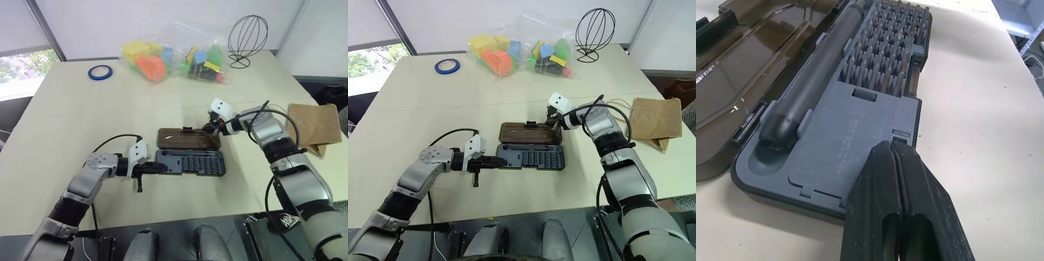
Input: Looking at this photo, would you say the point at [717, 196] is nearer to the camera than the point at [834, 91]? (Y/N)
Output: Y
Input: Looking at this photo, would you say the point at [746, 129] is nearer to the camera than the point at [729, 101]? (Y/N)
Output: Y
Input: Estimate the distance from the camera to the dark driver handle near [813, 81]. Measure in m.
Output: approximately 0.113m
